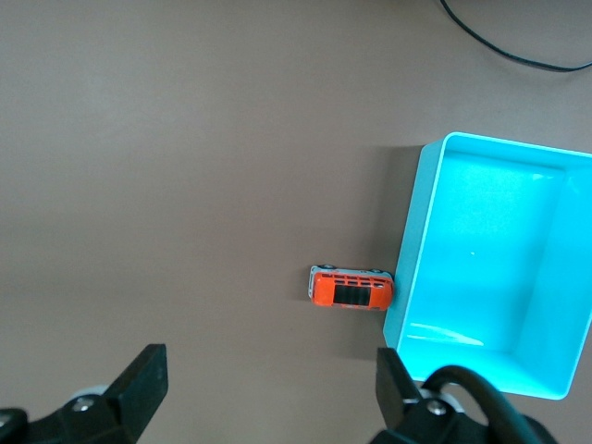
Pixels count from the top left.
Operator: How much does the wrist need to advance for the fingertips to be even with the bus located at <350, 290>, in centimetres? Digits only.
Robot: 32.7
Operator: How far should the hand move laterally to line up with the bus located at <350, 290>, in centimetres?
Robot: right by 8.6
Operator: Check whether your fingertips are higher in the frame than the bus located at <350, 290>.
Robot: no
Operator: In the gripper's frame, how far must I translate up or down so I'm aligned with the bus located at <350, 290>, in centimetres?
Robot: down by 7.2
